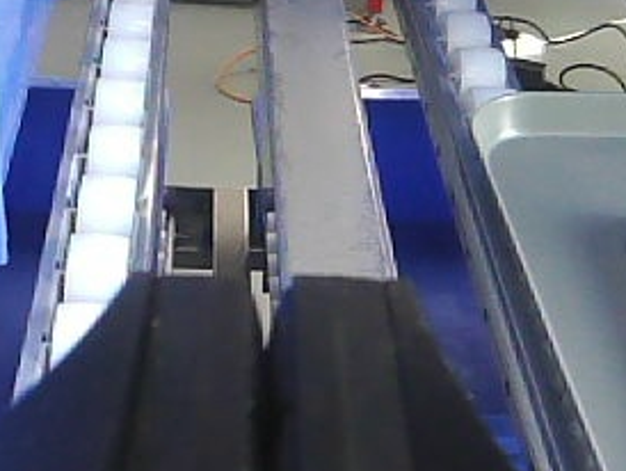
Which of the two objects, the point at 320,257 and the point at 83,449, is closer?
the point at 83,449

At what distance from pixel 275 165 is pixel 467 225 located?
80 millimetres

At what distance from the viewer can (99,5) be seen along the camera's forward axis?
540mm

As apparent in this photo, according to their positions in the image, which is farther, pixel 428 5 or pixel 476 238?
pixel 428 5

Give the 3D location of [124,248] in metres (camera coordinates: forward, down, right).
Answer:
(0.425, 0.005, -0.072)

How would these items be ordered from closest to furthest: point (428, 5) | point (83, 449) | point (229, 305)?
point (83, 449) → point (229, 305) → point (428, 5)

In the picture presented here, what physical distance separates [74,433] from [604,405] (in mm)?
297

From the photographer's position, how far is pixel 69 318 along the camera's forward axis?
0.379 metres

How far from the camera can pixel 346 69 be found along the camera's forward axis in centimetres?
51.0

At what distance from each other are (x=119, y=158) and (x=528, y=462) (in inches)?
7.35

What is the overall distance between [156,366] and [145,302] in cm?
1.1

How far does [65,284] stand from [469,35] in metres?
0.247

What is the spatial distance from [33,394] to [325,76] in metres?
0.426

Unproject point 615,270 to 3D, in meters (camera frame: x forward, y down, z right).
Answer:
(0.417, 0.012, 0.109)

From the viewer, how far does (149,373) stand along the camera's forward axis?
9.5 cm

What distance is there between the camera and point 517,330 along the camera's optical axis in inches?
15.54

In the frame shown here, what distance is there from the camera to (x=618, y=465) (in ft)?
1.114

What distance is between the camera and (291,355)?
0.318ft

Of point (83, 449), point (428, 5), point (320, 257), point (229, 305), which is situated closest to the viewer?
point (83, 449)

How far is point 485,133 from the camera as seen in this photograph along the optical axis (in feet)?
1.588

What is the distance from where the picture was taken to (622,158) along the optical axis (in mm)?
479

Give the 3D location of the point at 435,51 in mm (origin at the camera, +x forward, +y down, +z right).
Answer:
(547, -91, 60)

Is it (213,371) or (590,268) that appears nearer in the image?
(213,371)
